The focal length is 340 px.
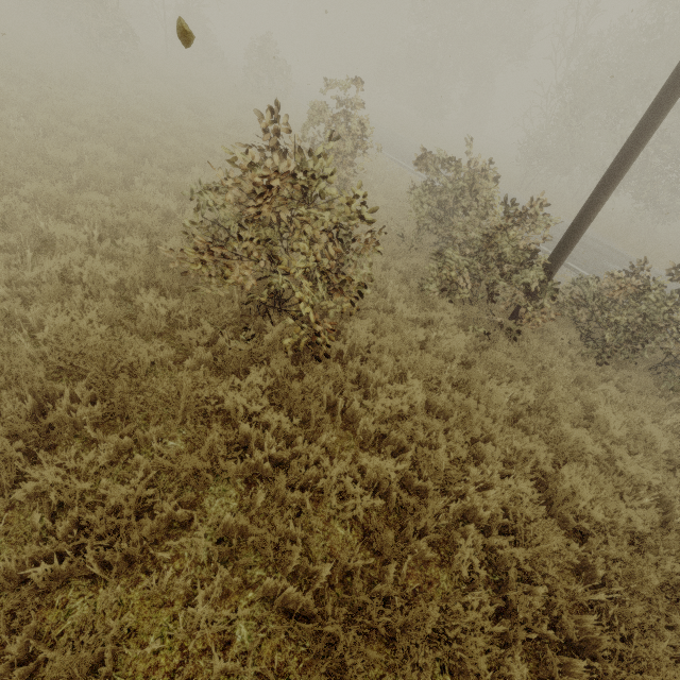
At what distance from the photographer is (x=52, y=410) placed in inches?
139

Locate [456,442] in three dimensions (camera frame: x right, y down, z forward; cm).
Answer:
(160, 141, 469)

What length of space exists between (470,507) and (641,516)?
2.50 metres

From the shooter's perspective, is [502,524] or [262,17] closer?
[502,524]

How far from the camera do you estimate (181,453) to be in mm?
3785

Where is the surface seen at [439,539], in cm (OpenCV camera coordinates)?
(113, 227, 387)

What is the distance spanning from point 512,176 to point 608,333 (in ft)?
76.3

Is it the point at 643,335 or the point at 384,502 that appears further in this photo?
the point at 643,335

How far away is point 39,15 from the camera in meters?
20.8

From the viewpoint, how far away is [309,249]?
3.76 m

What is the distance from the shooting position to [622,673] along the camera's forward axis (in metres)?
3.11

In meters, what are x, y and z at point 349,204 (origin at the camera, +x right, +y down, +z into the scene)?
(0.11, -1.58, 3.96)

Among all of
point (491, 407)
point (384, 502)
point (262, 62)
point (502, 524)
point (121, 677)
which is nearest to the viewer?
point (121, 677)

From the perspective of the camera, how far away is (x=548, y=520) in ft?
13.9

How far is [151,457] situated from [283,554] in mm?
1586

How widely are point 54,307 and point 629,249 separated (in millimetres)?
24299

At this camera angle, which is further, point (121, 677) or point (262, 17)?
point (262, 17)

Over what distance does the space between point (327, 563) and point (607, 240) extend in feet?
75.4

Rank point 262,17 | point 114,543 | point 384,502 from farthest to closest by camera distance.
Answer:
1. point 262,17
2. point 384,502
3. point 114,543

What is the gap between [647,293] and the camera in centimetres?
657

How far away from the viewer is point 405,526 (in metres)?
3.82

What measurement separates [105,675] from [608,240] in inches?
973
